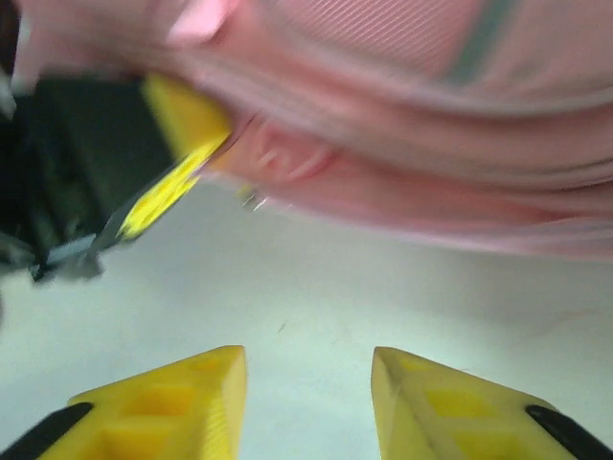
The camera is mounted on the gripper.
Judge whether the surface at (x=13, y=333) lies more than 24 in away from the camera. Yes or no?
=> No.
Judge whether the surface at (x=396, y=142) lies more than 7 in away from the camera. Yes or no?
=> No.
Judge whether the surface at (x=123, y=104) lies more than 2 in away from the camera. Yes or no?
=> Yes.
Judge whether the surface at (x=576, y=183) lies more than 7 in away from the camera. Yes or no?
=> No.
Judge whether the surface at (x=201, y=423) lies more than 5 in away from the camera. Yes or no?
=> No.
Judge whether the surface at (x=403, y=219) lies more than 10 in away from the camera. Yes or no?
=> No.
